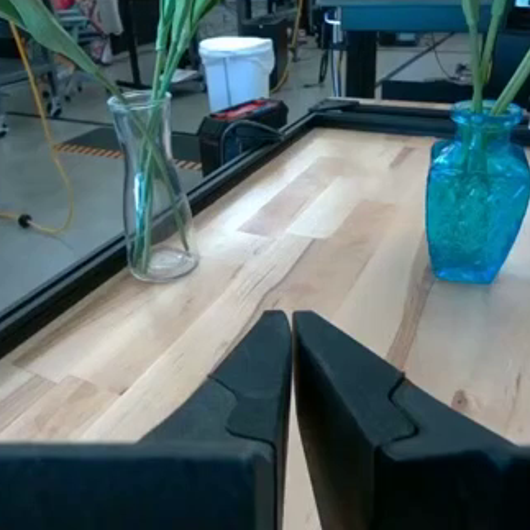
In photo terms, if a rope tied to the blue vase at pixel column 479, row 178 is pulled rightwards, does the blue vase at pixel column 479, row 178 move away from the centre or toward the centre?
away from the centre

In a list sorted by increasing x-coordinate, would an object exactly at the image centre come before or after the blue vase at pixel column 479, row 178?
before

